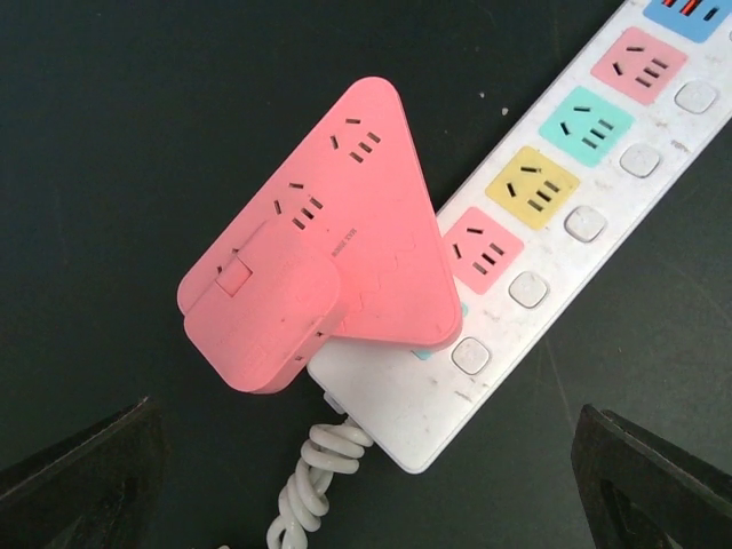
Counting objects from the left edge of the photo, would the pink block located at (642, 63) be counted before the socket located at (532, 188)?

no

If a horizontal line swept down the image from its top edge, which would it touch first, the socket or the pink block located at (642, 63)?

the pink block

Taking leftward in the camera view as positive, is the sideways position of the pink block located at (642, 63) minus that of the gripper positive or negative?

negative

If the robot collected items in top-down order as shown in the photo, which of the pink adapter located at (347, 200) or the pink block located at (642, 63) would be collected earlier?

the pink block

If the socket stays put and the pink adapter is nudged so they separate, which way is the pink adapter nudged, left or right, as the camera sees it?

left

